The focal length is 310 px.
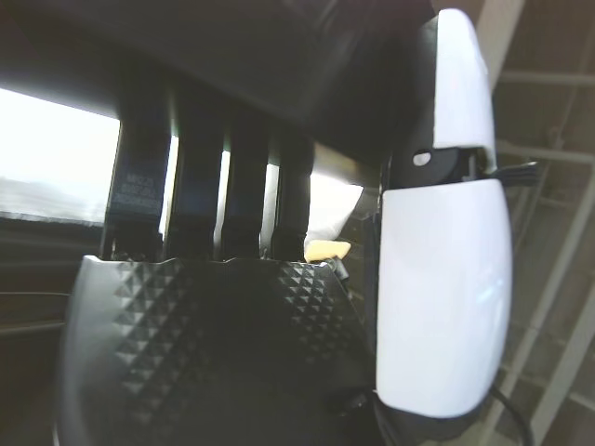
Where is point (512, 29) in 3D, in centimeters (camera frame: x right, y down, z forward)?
(117.8, -124.0, 171.1)

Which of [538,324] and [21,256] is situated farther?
[538,324]

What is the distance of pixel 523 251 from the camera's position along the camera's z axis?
197.6 cm

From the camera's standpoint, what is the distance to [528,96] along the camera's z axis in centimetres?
190.5

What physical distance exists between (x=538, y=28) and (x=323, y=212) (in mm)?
2377

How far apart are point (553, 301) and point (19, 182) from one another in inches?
86.77

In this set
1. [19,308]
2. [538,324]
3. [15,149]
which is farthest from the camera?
[538,324]

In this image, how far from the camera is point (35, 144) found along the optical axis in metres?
0.28

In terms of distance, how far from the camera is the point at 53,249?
35.5cm

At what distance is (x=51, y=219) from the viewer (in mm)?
330

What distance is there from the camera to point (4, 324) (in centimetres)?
40.2

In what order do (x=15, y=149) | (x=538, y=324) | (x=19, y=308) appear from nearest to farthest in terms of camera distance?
(x=15, y=149), (x=19, y=308), (x=538, y=324)

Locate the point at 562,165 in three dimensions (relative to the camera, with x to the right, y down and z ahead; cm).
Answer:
(153.6, -47.8, 181.0)

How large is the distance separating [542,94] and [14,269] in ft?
8.36

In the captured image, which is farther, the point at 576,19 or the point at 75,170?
the point at 576,19

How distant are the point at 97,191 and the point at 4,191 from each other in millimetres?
80

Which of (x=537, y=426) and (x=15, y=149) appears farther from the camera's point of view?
(x=537, y=426)

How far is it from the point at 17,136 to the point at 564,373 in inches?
95.83

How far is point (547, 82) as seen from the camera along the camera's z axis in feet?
6.04

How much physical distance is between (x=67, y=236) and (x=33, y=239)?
0.107ft

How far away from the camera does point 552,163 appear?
73.00 inches

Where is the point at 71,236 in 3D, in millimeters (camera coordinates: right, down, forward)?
(-279, -10, 359)

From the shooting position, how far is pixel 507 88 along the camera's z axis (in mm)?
1958
